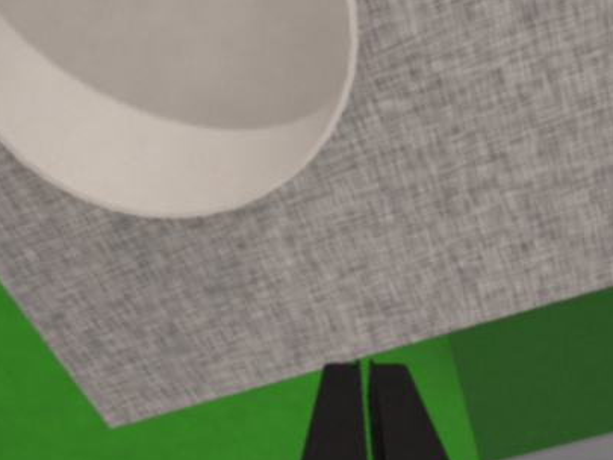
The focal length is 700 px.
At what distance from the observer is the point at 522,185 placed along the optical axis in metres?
0.373

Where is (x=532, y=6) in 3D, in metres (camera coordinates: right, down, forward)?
(0.106, -0.105, 0.320)

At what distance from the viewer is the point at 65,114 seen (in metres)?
0.328

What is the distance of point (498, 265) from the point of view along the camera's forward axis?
0.402m

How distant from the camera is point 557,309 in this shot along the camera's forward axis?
1.313 m

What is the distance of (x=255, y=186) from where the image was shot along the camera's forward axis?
1.060ft

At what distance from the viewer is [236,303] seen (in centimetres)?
41.7

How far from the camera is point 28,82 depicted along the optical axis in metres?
0.316

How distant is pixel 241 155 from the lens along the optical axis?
33.4 centimetres
